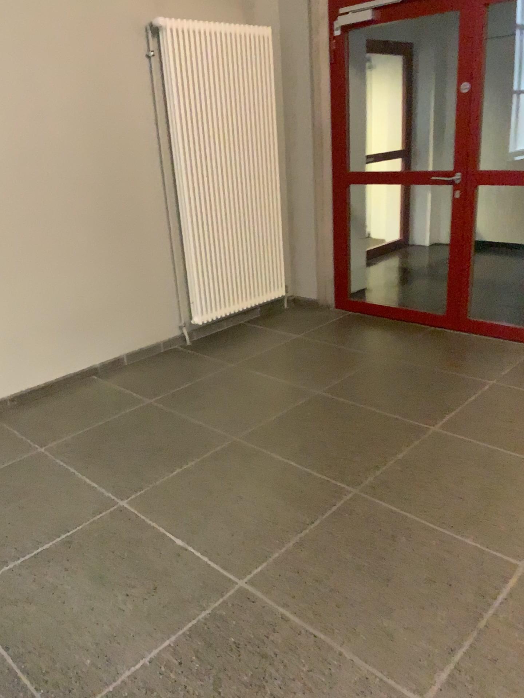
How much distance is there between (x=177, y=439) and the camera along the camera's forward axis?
2.97 m

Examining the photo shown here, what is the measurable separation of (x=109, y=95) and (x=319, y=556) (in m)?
2.93

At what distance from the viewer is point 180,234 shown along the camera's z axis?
157 inches

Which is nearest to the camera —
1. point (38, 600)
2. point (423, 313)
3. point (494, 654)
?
point (494, 654)

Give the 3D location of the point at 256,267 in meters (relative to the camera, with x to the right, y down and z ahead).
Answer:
(-0.03, -0.59, 4.63)

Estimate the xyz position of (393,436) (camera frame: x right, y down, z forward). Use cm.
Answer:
(65, 46, 284)

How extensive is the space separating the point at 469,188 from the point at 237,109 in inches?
67.2

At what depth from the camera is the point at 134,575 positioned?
80.8 inches

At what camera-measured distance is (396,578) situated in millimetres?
1963

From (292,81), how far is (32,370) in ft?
9.33

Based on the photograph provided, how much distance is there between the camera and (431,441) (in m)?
2.77

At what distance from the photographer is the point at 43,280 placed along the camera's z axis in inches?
137

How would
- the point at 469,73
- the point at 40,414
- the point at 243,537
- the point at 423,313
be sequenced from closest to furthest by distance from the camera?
1. the point at 243,537
2. the point at 40,414
3. the point at 469,73
4. the point at 423,313

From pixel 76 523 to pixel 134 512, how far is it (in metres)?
0.23

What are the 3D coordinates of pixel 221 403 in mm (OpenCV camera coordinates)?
(-227, 356, 3326)

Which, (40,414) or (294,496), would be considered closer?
(294,496)

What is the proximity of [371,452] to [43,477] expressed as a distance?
5.00 feet

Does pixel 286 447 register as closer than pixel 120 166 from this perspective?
Yes

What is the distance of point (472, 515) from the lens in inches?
88.2

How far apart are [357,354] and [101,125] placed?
85.3 inches

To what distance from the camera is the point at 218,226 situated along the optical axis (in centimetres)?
424

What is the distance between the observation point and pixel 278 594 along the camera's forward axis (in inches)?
75.8

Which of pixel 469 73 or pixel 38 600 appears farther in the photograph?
pixel 469 73
